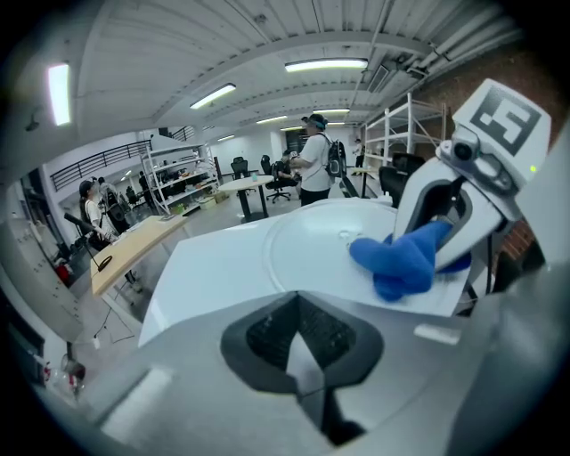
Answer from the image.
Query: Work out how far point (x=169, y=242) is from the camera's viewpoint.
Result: 205.9 cm.
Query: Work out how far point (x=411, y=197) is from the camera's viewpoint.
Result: 10.4 cm.
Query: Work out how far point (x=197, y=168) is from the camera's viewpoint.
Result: 320.0 cm.
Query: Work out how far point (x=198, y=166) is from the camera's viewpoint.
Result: 319.3 cm.
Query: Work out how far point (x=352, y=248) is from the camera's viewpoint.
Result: 13.0 cm.
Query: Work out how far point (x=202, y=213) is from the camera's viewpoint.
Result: 318.1 cm.
